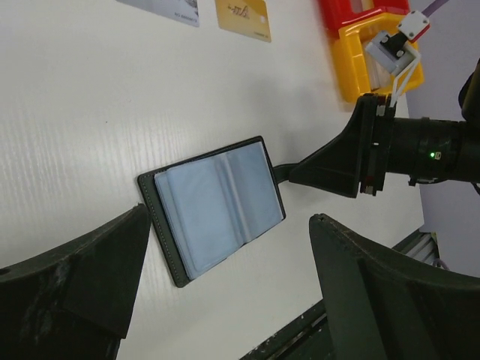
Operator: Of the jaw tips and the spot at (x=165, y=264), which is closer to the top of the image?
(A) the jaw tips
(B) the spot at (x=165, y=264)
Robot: A
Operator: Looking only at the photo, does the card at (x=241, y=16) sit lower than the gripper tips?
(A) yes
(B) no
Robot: B
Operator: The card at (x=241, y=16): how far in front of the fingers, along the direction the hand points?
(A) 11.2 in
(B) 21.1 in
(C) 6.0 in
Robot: A
